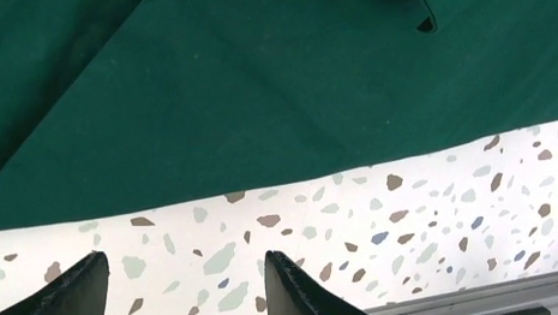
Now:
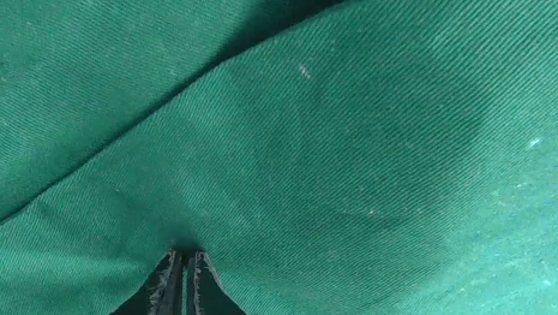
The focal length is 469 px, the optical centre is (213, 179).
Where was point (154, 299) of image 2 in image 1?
on the gripper
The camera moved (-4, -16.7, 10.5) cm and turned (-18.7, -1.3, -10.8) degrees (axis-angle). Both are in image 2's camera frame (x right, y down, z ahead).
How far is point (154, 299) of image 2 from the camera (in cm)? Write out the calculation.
Same point in image 1: it moves with the camera, so can't triangulate
Depth by eye ≈ 10.1 cm
